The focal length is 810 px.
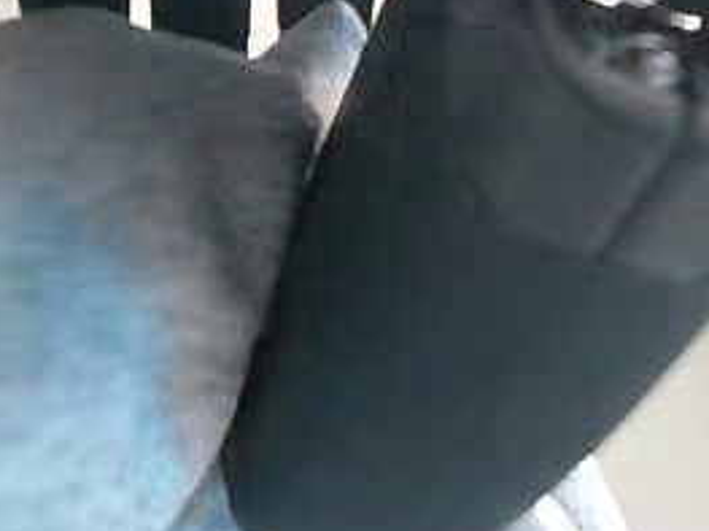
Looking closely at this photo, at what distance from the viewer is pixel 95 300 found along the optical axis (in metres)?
0.065

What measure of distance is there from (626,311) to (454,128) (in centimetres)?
1.9

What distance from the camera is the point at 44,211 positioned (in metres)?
0.066

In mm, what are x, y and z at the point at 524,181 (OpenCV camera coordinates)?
(11, -5, 53)

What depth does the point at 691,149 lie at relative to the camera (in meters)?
0.051

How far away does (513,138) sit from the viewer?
0.170ft

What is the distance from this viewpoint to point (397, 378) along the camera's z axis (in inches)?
2.58

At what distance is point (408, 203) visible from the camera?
2.27 inches

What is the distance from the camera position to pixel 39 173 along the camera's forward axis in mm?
67

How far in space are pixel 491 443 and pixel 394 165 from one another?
25 millimetres

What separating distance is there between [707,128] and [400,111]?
0.062 feet

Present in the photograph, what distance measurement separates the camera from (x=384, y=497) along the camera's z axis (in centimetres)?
7.3

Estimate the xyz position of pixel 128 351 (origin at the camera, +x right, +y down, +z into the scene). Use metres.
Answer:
(-0.018, 0.007, 0.066)

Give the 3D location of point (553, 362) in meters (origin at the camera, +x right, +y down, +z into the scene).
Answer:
(0.015, 0.007, 0.063)

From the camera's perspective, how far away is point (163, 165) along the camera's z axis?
0.071 metres
